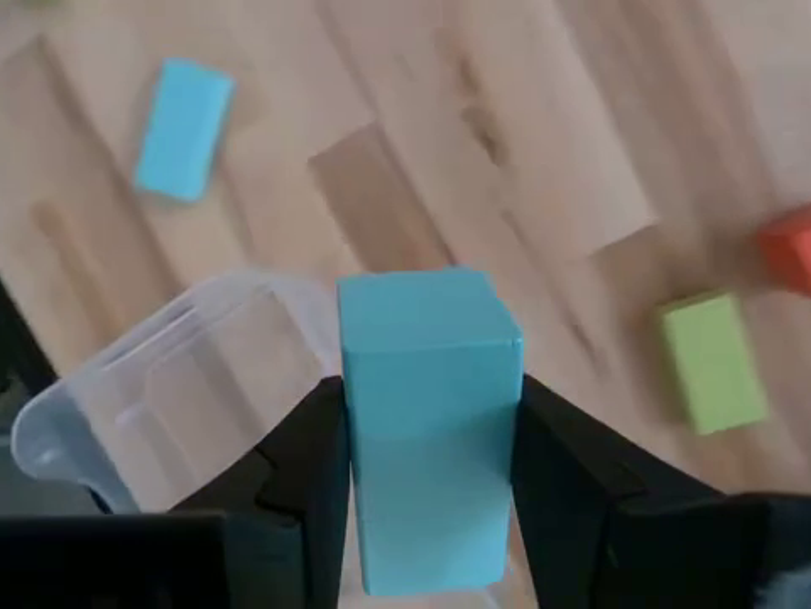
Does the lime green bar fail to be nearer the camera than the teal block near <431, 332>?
Yes
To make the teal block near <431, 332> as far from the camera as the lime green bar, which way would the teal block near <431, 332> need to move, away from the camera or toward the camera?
Away from the camera
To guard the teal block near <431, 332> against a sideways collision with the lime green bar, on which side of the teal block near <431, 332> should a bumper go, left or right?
Right
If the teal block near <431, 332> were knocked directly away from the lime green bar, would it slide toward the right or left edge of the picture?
Left
